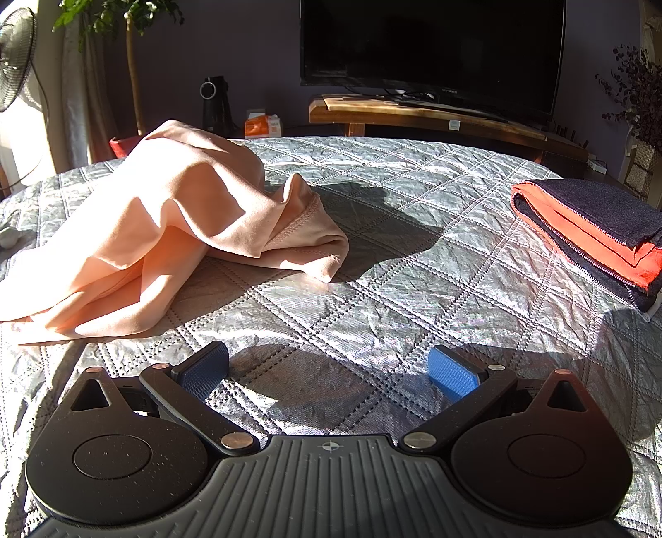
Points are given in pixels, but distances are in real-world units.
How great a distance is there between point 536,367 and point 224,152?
0.819 ft

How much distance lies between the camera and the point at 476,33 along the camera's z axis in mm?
753

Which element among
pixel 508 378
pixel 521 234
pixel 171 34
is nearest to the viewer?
pixel 508 378

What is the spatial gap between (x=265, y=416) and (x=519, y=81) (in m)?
1.350

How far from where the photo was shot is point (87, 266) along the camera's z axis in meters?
0.142

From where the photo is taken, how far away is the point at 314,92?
1.052 m

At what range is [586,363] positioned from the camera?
5.52 inches

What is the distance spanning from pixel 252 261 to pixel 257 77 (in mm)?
1113

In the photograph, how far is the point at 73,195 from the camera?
13.49 inches

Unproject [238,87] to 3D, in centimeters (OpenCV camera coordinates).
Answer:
(-35.3, -74.0, 99.7)

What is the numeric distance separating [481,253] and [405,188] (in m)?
0.129

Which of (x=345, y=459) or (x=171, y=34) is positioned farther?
(x=171, y=34)

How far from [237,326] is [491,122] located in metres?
1.084

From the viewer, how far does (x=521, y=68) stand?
82.1cm

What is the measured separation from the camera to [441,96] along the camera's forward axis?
0.926 m

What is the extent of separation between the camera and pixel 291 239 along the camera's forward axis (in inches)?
7.29

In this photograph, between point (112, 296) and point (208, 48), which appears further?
point (208, 48)

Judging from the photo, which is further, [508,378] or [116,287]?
[116,287]

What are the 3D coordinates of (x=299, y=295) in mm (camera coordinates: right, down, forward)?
(-19, 11, 189)

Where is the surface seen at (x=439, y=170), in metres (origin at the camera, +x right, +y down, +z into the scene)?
(0.146, -0.143, 0.376)

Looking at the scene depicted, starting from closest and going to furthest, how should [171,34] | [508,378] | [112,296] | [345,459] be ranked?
1. [345,459]
2. [508,378]
3. [112,296]
4. [171,34]

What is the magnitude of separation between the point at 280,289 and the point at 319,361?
6.1 centimetres

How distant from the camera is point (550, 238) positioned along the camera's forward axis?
24.0 centimetres
